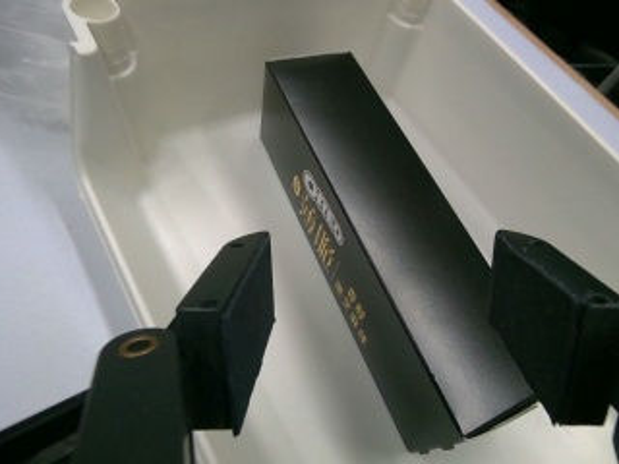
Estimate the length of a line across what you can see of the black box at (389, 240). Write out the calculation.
Real size ≈ 6.8 cm
Opposite edges: (323, 272), (451, 211)
Size in pixels = √((451 - 323)² + (272 - 211)²) = 142 px
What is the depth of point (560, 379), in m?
0.073
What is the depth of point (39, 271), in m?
0.184
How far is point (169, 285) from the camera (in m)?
0.192
